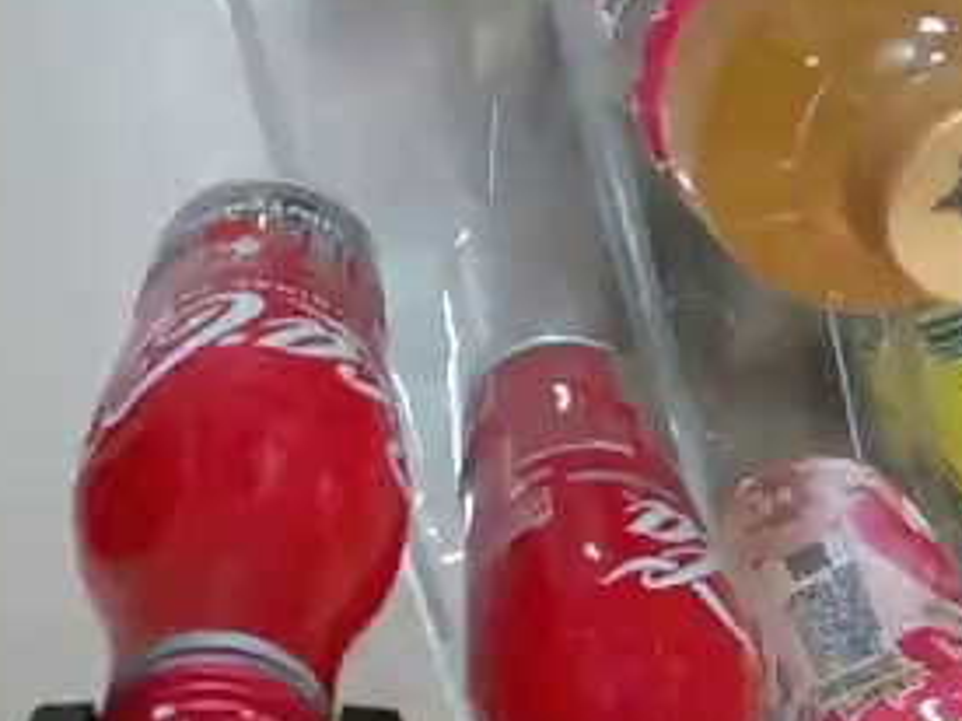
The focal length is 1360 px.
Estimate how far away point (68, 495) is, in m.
0.55
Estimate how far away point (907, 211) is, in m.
0.18
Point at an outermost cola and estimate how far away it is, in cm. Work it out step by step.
Location: (229, 495)
Edge pixels: (82, 572), (397, 572)
Size in the image = 397 - 82 = 315 px
Actual size ~ 4.3 cm
Distance = focal length * actual size / size in the image = 1360 * 4.3 / 315 = 18.6 cm
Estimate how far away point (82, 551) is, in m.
0.19
